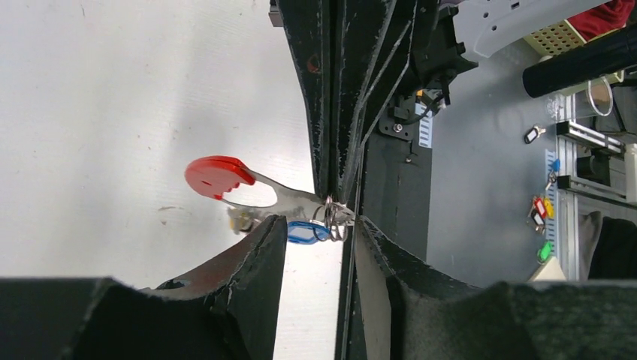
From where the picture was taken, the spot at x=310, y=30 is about 108 mm away.
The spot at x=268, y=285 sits 104 mm from the camera.
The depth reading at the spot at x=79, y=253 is 329 mm.
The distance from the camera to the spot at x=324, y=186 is 132 mm.
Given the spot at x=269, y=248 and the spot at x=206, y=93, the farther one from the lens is the spot at x=206, y=93.
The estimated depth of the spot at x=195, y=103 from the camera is 395 mm.
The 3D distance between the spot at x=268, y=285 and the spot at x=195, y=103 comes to 347 mm.
